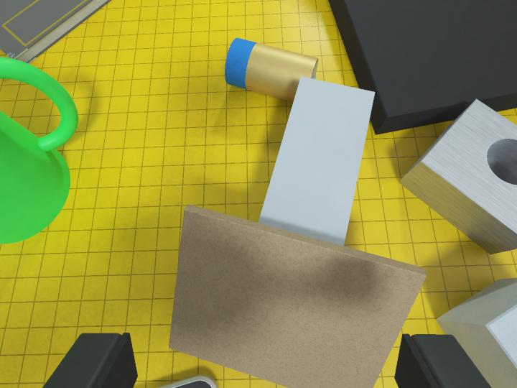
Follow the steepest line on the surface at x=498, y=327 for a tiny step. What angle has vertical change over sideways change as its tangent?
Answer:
~0°
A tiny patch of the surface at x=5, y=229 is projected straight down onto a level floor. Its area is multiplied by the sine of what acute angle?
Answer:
~0°
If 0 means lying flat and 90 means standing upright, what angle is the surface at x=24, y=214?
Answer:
~90°
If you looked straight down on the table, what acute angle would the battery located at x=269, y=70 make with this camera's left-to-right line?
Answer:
~19°
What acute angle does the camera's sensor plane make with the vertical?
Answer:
~71°
